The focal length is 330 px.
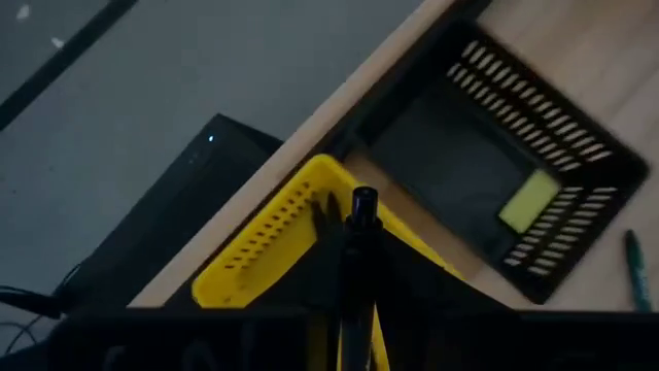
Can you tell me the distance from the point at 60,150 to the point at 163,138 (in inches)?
12.37

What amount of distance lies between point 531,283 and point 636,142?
156mm

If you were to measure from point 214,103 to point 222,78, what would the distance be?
0.081 metres

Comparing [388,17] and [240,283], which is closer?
[240,283]

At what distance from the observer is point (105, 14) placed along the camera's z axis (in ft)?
3.426

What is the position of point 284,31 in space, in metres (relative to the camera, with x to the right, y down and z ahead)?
(-0.145, -0.487, 1.029)

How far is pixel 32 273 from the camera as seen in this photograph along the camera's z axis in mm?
970

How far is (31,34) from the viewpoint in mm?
1050

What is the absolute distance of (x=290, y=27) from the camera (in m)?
1.031

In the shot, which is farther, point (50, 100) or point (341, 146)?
point (50, 100)

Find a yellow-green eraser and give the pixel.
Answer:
(530,201)

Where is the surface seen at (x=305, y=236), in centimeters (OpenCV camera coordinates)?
(-1.9, 3.4, 23.8)

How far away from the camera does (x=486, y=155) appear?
24.8cm

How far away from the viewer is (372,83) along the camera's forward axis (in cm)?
24.9

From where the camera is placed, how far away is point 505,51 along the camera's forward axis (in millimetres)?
205

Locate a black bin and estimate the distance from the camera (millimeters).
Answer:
[484,155], 248 millimeters

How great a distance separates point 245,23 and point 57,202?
30.91 inches

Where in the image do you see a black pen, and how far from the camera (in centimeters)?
(361, 223), 10.3 centimeters

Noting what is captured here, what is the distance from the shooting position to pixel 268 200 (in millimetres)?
246

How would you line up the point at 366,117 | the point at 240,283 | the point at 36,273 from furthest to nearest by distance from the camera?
the point at 36,273 > the point at 240,283 > the point at 366,117
